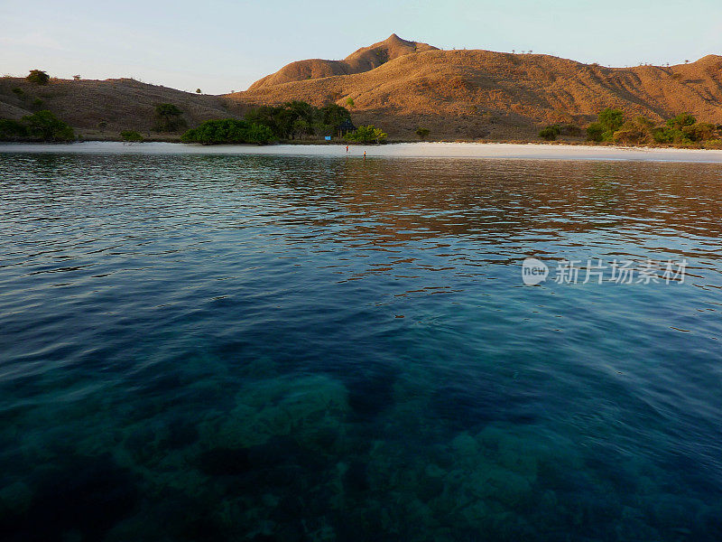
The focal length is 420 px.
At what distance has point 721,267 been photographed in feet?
56.7

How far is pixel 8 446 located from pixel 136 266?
10.2m

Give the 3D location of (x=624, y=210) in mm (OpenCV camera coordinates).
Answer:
(19970, -4540, 31922)

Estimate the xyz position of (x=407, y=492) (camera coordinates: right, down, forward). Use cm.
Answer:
(67, 318, 606)

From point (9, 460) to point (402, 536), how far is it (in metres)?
6.07

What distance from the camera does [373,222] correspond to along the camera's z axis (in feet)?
84.0

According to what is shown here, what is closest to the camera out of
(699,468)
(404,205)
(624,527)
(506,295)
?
(624,527)

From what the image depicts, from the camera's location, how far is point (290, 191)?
39.3m

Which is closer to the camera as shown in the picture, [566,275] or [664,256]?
[566,275]

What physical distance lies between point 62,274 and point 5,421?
9.18m

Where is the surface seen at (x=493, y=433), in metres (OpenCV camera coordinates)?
(2.30, 2.82, 7.34)

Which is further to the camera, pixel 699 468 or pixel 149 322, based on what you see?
pixel 149 322

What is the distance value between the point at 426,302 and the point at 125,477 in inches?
354

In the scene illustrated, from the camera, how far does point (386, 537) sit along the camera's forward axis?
212 inches

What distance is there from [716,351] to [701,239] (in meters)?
15.8

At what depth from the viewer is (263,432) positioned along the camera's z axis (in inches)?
286

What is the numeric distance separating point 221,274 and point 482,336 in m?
9.54

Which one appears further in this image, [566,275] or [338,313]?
[566,275]

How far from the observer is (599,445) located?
23.4 feet

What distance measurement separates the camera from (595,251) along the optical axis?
19.7 m

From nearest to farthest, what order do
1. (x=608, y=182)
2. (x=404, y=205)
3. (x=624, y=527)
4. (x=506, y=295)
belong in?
(x=624, y=527), (x=506, y=295), (x=404, y=205), (x=608, y=182)

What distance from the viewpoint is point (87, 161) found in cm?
6856

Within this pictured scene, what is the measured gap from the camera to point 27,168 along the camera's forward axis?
54438 millimetres
